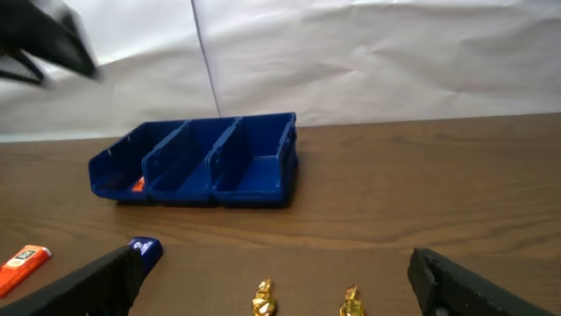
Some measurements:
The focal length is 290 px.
Ignoring left-right and up-down, how far ahead of the fingers along the tool axis is the gold candy near (x=349, y=303)?

around 9.1 cm

how far to strafe and how far to raise or lower to aim at the gold candy near (x=349, y=303)

right 6.0 cm and down 15.7 cm

What is the remaining forward travel for the fingers to reach the blue tray near (x=207, y=161)?

around 26.8 cm

For alignment with the blue tray near (x=207, y=161), would you move the gripper left or right?

left

